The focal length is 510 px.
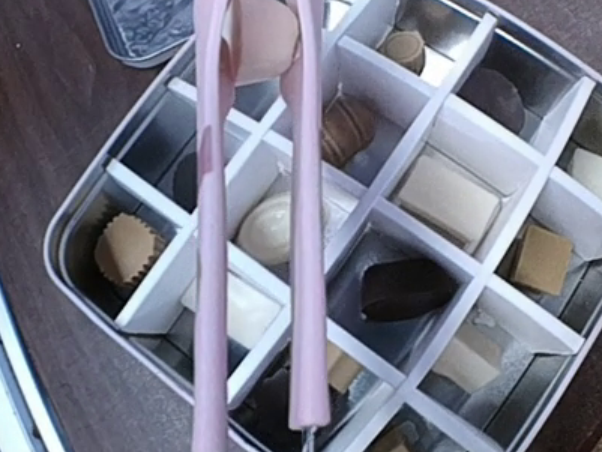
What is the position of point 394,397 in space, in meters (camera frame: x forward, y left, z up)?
(0.154, -0.030, -0.054)

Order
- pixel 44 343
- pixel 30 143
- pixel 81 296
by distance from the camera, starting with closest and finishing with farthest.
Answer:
1. pixel 81 296
2. pixel 44 343
3. pixel 30 143

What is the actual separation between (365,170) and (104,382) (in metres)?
0.152

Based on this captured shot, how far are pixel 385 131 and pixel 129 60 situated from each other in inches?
5.27

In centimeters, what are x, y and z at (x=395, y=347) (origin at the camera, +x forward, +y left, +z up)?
(20.0, -3.9, -4.9)

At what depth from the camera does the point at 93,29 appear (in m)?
0.260

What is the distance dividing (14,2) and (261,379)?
0.932ft

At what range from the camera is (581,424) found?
190 millimetres

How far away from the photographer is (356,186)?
0.172m

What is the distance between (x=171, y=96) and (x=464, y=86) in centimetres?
11.9

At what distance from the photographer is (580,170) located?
192 millimetres

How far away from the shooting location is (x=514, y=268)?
0.632 ft

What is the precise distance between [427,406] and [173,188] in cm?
13.2

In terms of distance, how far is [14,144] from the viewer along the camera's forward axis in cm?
25.0

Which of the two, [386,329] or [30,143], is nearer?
[386,329]

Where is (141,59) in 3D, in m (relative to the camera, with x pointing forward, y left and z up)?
(0.244, 0.080, 0.086)

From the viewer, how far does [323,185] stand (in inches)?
7.15

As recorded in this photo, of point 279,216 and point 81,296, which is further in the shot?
point 279,216

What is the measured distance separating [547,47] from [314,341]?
155 mm

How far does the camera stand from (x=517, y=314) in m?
0.163

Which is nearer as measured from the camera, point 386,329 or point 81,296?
point 81,296

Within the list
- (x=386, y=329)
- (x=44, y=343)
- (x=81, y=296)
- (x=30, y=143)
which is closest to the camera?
(x=81, y=296)

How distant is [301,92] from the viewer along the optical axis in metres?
0.107
